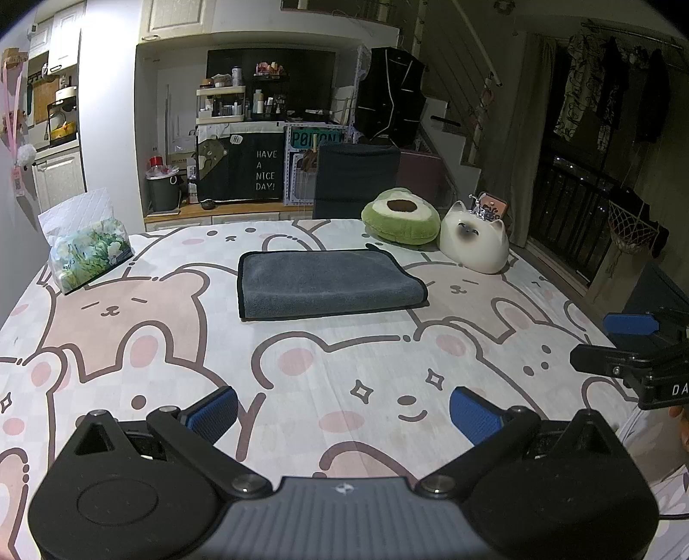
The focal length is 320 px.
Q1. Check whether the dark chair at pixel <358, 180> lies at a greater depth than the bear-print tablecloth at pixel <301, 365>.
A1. Yes.

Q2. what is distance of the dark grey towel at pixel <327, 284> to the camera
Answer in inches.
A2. 20.7 in.

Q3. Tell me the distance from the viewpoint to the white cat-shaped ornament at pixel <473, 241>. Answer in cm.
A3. 62.7 cm.

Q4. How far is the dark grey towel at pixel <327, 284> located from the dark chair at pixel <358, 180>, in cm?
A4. 96.5 cm.

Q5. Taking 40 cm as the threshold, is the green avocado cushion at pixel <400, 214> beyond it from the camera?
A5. Yes.

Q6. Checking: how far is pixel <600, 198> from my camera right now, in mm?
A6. 1928 mm.

